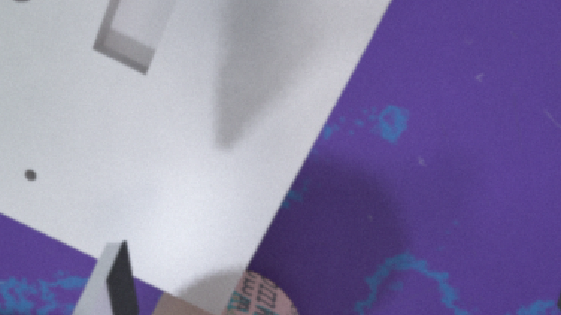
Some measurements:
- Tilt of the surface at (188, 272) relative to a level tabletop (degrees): 0
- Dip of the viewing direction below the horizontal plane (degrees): 70
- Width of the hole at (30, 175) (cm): 0.5
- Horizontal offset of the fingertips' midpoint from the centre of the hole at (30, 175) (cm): 11.0
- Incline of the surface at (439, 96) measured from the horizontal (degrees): 0
